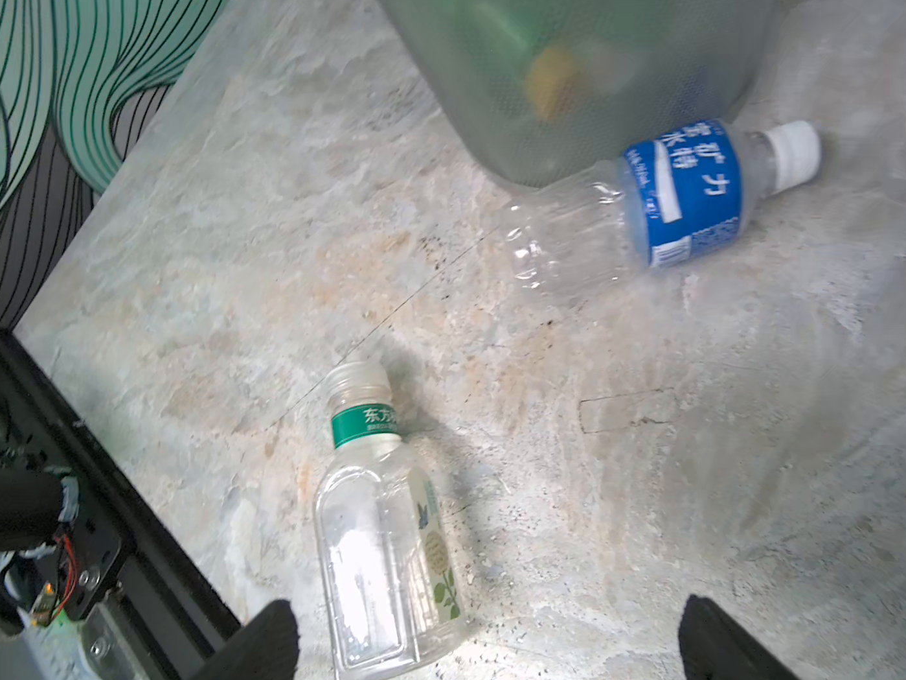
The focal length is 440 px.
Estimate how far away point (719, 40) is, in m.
0.218
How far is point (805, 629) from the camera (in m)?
0.199
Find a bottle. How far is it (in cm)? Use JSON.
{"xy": [388, 581], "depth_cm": 21.3}
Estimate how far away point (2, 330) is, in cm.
52.9
